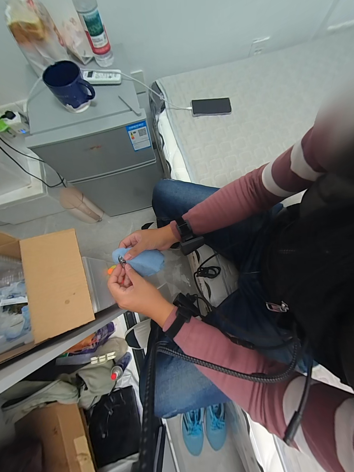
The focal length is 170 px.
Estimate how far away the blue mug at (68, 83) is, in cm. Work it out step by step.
Edges: (50, 65), (86, 109)
Actual size ≈ 16.9 cm
Size in pixels = √((86 - 50)² + (109 - 65)²) = 57 px
Distance = focal length × actual size / size in pixels = 170 × 16.9 / 57 = 50.4 cm
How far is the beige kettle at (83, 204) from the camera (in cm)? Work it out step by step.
Edges: (60, 190), (100, 221)
Actual size ≈ 30.2 cm
Size in pixels = √((100 - 60)² + (221 - 190)²) = 51 px
Distance = focal length × actual size / size in pixels = 170 × 30.2 / 51 = 100.7 cm
